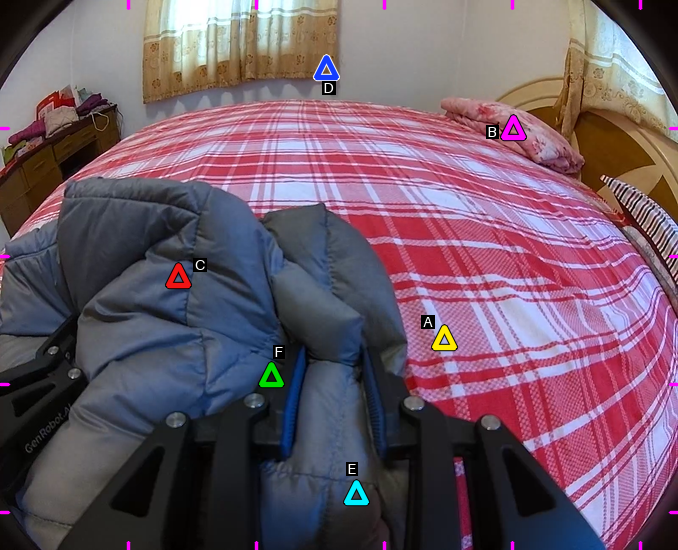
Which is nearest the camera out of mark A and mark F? mark F
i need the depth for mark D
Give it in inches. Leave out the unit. 49.6
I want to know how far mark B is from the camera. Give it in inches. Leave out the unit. 22.6
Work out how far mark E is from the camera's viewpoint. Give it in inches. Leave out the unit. 2.6
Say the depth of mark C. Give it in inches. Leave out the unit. 3.7
